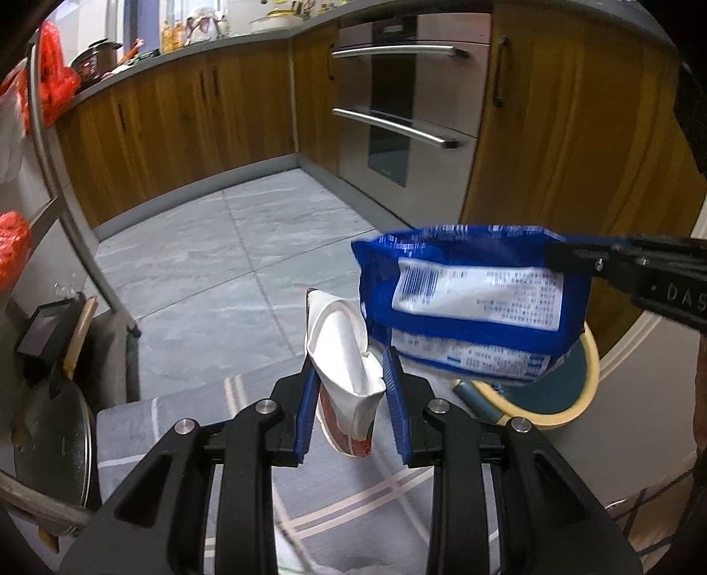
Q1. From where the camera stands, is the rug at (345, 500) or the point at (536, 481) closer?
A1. It's the point at (536, 481).

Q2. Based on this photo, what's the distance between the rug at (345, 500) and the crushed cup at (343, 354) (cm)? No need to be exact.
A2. I'd say 22 cm.

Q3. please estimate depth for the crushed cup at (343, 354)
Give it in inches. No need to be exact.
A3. It's 4 in away.

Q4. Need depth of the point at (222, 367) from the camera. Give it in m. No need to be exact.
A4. Maybe 0.56 m.

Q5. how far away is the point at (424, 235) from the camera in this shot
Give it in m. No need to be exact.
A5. It's about 0.17 m away.

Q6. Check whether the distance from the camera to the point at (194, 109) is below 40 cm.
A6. No.

